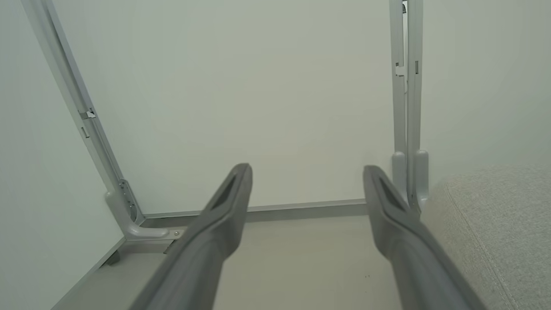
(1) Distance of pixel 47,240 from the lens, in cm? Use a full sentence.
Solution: Pixel 47,240 is at a depth of 73.6 centimetres.
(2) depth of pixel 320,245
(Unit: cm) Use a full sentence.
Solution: Seen from the camera, pixel 320,245 lies at a depth of 86.2 centimetres.
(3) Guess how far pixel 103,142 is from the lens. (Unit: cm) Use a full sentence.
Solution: From where the picture was taken, pixel 103,142 is about 97.6 centimetres away.
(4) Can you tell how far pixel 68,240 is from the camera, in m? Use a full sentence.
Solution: Seen from the camera, pixel 68,240 lies at a depth of 0.791 metres.
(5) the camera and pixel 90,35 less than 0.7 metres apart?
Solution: no
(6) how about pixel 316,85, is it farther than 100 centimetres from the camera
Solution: no
